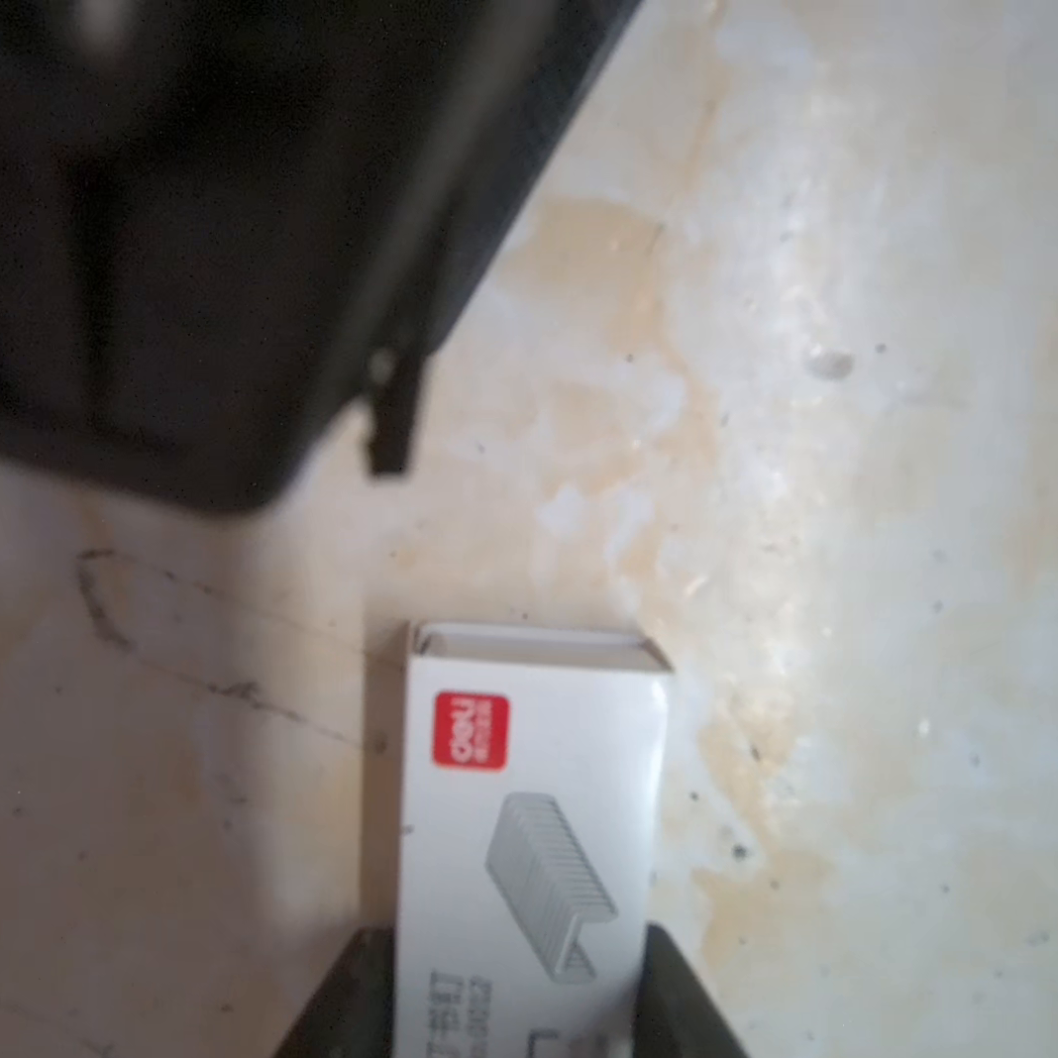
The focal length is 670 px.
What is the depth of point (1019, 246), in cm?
8.2
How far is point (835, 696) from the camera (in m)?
0.09
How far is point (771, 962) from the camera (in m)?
0.10
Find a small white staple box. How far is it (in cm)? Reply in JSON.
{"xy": [537, 711], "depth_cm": 7.5}
